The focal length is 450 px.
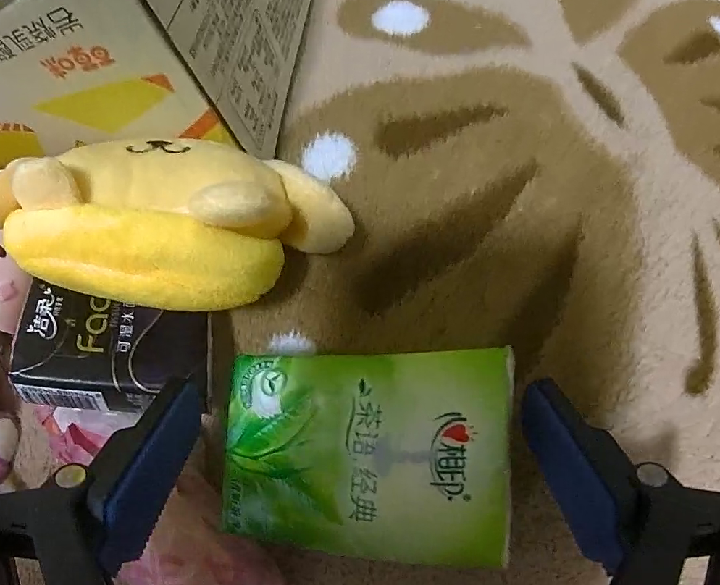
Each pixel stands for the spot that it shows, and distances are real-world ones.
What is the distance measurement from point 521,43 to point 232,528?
0.209 m

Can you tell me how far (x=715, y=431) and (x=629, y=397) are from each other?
0.037 metres

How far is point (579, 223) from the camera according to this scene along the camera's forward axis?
0.138 metres

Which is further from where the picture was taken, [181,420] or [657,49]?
[657,49]

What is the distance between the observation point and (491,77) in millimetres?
160

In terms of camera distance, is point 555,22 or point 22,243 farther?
point 555,22

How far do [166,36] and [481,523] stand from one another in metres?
0.132

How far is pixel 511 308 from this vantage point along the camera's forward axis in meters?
0.134

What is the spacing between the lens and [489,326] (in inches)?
5.25

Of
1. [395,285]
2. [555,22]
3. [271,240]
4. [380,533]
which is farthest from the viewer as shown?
[555,22]

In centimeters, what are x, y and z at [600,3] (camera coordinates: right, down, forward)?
(12.2, -14.3, 16.6)

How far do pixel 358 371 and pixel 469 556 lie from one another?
52 mm

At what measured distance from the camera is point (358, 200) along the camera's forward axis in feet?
0.501

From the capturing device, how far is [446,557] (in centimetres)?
8.6

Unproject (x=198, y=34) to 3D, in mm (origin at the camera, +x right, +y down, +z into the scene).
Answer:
(-43, -67, 98)

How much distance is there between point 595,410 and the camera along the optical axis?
0.118 metres

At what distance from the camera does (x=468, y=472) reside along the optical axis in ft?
0.294
